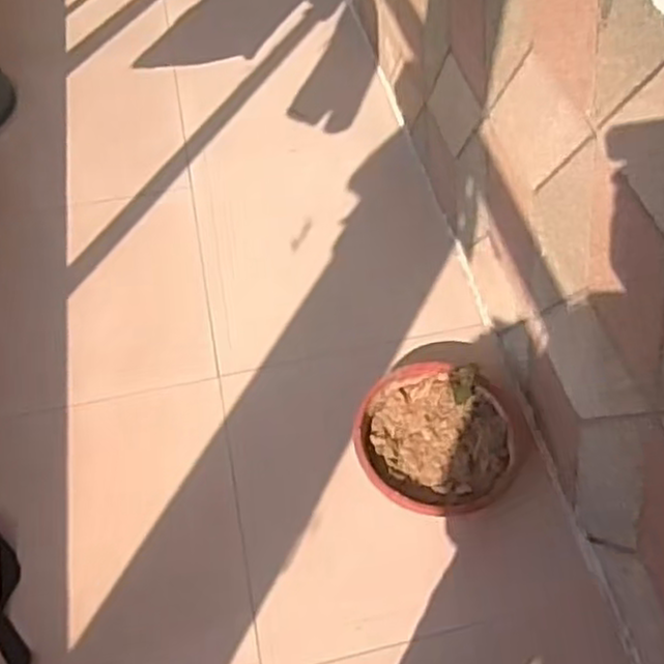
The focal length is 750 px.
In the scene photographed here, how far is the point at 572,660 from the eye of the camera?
4.163ft

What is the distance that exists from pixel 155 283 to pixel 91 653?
791 mm

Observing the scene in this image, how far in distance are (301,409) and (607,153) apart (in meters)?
0.828

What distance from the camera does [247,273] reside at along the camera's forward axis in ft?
5.731

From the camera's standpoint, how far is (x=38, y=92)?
6.943 feet

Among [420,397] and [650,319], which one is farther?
[420,397]

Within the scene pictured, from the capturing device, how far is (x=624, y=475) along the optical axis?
3.998 feet

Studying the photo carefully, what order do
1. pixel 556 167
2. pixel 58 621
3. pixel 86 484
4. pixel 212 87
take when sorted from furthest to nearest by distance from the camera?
pixel 212 87, pixel 86 484, pixel 58 621, pixel 556 167

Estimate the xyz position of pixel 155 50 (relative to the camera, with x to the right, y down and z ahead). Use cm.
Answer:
(-53.8, -87.2, 225.4)

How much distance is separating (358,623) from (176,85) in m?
1.575

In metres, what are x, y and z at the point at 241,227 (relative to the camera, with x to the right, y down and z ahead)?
(-0.219, -0.263, 1.827)

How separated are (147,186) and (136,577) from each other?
986 mm

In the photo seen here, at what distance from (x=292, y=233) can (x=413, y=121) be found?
0.465m

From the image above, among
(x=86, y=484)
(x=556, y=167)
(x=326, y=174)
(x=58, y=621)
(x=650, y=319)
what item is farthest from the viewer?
(x=326, y=174)

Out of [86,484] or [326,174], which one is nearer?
[86,484]

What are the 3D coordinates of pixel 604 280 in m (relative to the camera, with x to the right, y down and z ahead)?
(0.418, -0.083, 1.136)

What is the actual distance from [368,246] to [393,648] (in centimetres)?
91.4

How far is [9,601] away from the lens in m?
1.367

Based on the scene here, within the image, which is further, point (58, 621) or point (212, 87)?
point (212, 87)

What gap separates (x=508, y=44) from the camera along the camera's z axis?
51.98 inches

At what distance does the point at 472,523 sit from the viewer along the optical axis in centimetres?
136.0

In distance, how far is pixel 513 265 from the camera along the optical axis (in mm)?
1495

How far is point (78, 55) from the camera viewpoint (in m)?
2.230
